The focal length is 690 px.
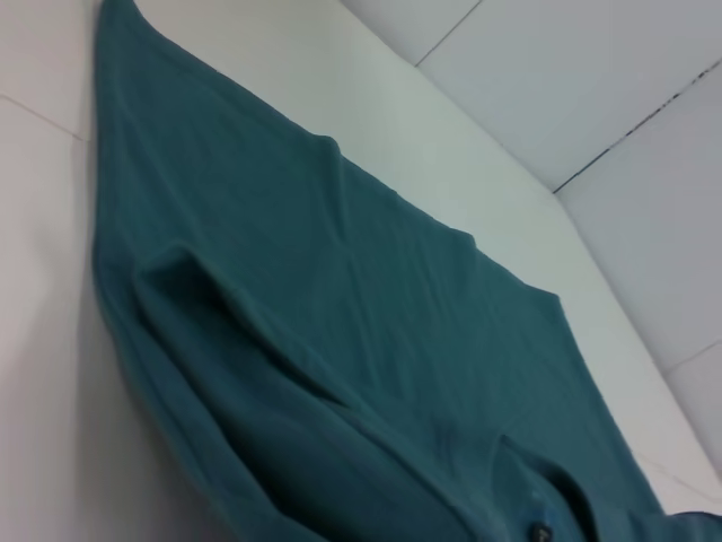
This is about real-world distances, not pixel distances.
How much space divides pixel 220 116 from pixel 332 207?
9.6 cm

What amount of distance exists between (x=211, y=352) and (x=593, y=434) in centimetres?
40.9

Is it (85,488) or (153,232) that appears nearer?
(85,488)

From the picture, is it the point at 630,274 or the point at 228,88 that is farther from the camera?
the point at 630,274

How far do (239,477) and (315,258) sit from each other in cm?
19.6

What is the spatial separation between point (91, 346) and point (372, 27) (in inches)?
30.09

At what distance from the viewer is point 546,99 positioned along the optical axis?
106.7 centimetres

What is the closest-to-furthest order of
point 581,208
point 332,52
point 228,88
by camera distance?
1. point 228,88
2. point 332,52
3. point 581,208

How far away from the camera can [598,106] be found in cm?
109.9

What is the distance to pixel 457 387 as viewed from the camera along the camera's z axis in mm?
442

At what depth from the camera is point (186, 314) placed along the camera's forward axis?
0.28m

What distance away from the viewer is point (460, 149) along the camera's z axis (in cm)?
88.1

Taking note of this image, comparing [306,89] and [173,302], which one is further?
[306,89]

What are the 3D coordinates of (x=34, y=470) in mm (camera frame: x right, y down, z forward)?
(-94, 57, 204)

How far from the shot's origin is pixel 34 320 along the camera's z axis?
23.6cm

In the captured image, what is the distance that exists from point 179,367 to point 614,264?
96.6 cm

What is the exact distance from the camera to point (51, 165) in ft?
0.95

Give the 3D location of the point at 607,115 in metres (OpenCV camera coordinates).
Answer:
(0.408, -0.259, 1.117)

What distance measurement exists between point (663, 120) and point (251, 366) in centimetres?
103.7

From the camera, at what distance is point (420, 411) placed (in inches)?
15.23

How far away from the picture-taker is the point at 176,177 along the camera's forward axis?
0.35 meters

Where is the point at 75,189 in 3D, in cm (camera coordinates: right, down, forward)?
(-11.8, -3.7, 29.3)

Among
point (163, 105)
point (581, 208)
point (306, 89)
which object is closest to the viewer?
point (163, 105)
